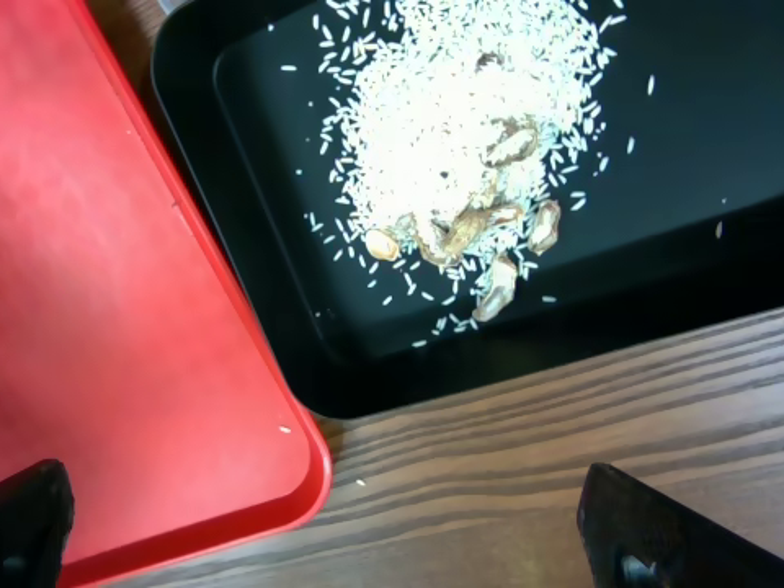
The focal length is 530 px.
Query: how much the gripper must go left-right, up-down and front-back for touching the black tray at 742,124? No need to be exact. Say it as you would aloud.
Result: Seventeen centimetres to the right; five centimetres up; fifteen centimetres forward
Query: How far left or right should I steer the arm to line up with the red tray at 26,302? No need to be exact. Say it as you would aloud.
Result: Seventeen centimetres to the left
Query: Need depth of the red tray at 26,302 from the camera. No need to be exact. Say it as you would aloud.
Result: Thirty-one centimetres
